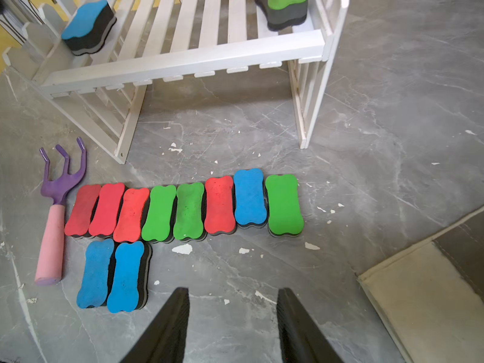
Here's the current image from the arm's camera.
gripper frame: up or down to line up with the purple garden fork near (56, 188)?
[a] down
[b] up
a
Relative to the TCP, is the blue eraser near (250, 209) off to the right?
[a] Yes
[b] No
a
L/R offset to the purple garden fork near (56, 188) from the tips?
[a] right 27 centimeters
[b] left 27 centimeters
b
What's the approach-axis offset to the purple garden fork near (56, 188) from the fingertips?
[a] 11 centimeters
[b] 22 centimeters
b
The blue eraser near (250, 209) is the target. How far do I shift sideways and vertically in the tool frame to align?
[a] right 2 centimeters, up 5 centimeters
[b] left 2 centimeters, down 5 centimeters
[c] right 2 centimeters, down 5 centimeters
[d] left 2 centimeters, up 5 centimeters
c
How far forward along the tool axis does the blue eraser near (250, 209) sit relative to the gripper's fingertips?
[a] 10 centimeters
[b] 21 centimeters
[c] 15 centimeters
c
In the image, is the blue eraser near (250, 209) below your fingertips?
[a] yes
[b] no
b
